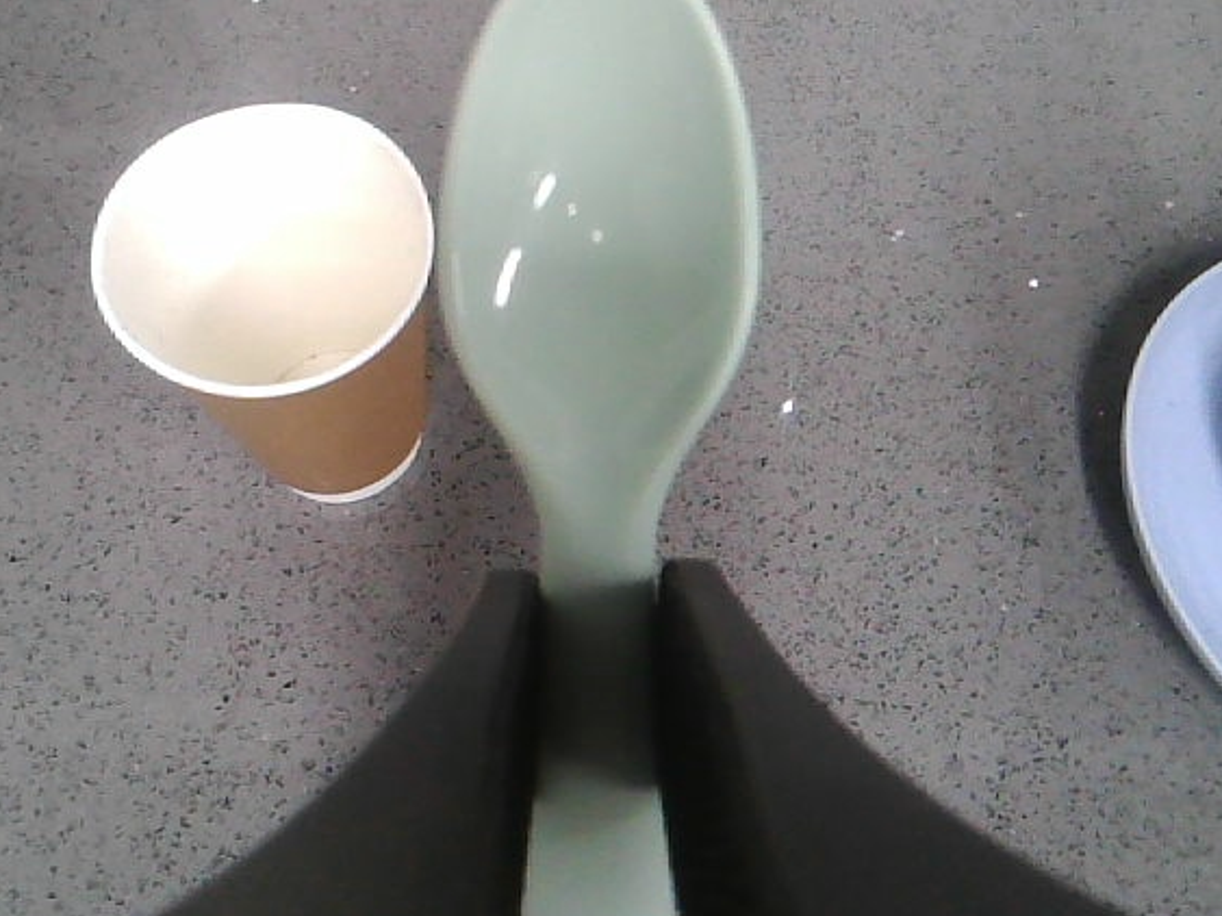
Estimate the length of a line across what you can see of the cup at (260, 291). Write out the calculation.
True span: about 10.1 cm
Edge pixels: (254, 456), (268, 105)
Apparent span = sqrt((268 - 254)^2 + (456 - 105)^2) = 351 px
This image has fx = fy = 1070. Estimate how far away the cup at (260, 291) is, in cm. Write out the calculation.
Distance from the camera = focal length * true span / apparent span = 1070 * 10.1 / 351 = 30.8 cm
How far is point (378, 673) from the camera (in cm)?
35.4
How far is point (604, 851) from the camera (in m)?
0.114
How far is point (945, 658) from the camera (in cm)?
36.8
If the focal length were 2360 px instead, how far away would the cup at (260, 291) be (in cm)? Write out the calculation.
Distance from the camera = focal length * true span / apparent span = 2360 * 10.1 / 351 = 67.9 cm
